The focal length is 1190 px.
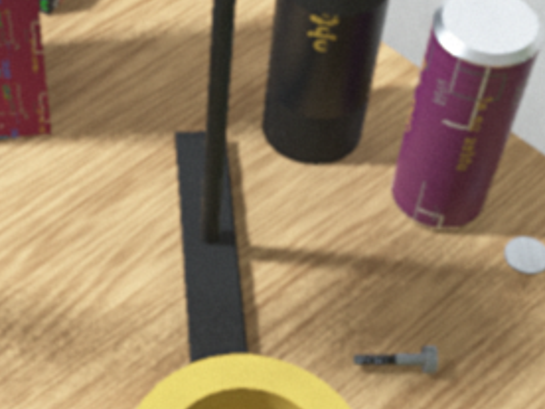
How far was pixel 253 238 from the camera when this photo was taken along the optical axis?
0.667m

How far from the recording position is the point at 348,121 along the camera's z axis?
683 mm

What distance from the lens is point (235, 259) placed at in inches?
25.27

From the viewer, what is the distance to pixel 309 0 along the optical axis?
2.009ft

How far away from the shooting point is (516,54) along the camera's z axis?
0.581m

